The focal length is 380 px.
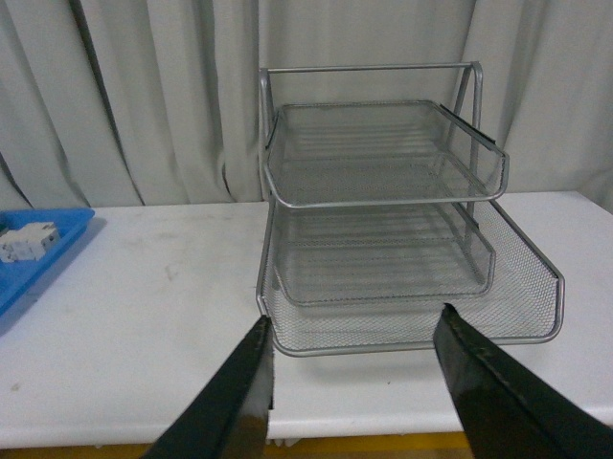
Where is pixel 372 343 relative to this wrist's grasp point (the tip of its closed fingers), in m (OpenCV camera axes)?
(0.044, 0.066, 0.206)

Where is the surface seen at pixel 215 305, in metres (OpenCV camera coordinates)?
(-0.120, 0.094, 0.503)

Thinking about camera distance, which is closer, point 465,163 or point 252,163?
point 465,163

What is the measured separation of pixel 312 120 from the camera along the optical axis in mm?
662

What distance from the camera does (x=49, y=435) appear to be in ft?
1.183

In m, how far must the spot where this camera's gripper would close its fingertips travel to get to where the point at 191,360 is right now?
0.373

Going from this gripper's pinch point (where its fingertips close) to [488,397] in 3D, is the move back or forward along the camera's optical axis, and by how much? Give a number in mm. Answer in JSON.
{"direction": "back", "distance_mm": 21}

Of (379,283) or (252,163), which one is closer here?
(379,283)

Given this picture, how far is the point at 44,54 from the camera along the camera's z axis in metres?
0.573

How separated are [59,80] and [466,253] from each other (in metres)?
0.674

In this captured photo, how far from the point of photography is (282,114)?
2.073 ft

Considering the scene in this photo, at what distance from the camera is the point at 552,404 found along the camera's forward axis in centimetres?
6.6

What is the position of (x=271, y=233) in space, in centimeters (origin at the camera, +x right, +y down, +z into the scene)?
(-3.8, 0.0, 40.7)

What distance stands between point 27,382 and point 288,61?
0.554 meters

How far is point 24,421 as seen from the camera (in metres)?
0.367

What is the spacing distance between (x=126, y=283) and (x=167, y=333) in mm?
132

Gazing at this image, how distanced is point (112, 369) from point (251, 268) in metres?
0.225

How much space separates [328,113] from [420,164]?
0.198 m

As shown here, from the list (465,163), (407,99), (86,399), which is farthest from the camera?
(407,99)

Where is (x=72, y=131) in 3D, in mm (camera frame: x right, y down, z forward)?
(-402, -176, 647)

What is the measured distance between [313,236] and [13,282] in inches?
17.30

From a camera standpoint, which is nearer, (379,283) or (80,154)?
(379,283)

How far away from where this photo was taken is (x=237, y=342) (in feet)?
0.276

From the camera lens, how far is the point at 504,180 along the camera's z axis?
0.388 meters

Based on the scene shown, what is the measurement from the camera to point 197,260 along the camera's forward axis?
1.934 feet

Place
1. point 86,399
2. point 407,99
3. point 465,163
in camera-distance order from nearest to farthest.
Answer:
point 86,399 < point 465,163 < point 407,99

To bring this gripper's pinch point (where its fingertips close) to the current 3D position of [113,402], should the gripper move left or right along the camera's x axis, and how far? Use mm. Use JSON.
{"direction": "left", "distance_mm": 204}
